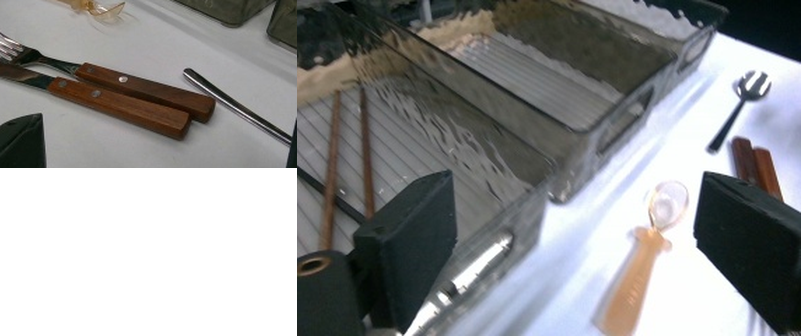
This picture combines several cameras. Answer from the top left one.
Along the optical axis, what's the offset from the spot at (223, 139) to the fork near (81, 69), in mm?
36 mm.

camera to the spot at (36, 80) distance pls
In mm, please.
190 mm.

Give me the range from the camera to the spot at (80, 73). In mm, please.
187 mm.

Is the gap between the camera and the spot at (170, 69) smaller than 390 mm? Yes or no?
Yes.

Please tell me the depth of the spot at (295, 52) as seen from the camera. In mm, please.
204 mm.

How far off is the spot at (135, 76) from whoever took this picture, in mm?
180 mm.

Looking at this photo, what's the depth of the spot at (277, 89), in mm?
180 mm.

